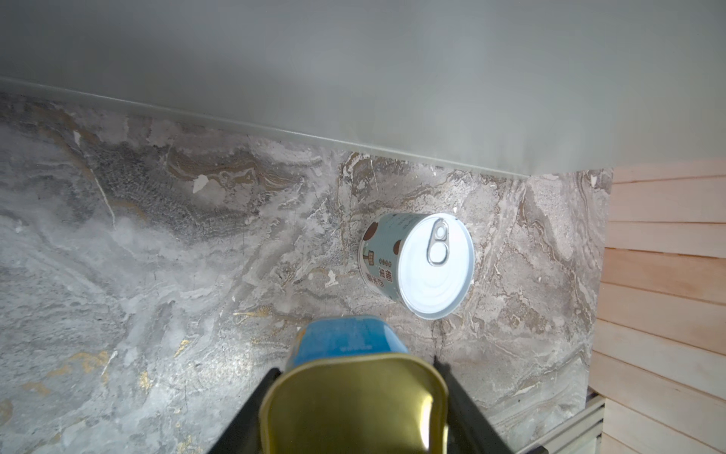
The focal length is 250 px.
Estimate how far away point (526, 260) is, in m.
0.348
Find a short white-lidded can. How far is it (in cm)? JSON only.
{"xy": [417, 249], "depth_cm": 18.2}
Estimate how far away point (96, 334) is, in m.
0.154
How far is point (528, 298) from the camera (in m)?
0.359
